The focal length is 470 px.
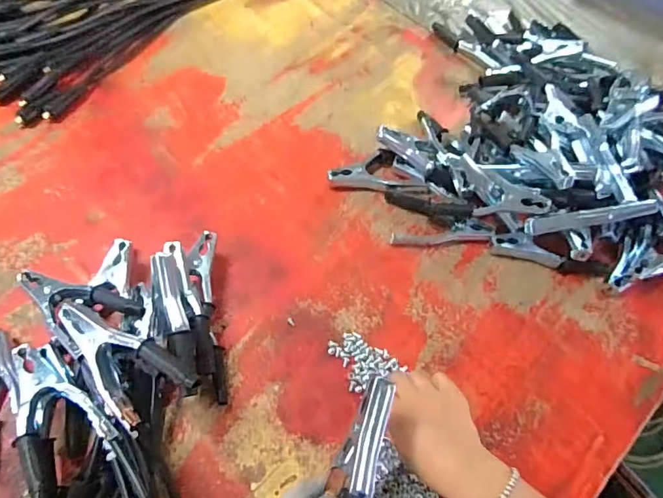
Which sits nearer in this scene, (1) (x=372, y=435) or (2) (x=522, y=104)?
(1) (x=372, y=435)

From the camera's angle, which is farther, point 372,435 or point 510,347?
point 510,347

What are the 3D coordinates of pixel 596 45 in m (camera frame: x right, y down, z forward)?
(0.499, -0.385, 0.933)

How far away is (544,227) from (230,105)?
482 mm

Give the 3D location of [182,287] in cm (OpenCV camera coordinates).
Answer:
(-16.1, 4.2, 49.4)

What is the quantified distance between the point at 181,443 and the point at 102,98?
533 mm

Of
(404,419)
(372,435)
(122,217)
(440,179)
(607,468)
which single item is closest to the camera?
(372,435)

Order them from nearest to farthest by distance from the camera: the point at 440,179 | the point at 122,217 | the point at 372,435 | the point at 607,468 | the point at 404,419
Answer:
the point at 372,435, the point at 404,419, the point at 607,468, the point at 122,217, the point at 440,179

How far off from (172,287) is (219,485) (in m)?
0.204

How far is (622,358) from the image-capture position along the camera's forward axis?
592mm

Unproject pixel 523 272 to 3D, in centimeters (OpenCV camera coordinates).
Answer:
(24.9, 3.1, 63.4)

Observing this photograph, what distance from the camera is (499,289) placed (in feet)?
2.016

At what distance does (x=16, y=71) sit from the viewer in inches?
27.22

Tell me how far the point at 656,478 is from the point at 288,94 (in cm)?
142.3

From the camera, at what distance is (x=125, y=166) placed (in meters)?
0.646

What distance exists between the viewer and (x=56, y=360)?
45.8 centimetres

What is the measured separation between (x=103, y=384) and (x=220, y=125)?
0.427 m

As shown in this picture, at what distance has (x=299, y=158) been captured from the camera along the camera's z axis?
0.692 metres

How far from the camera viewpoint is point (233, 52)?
2.565 ft

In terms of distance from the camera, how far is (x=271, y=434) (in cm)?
49.3

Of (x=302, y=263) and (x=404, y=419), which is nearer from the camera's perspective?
(x=404, y=419)

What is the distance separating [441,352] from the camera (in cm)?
56.1

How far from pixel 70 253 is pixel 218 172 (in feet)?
0.734
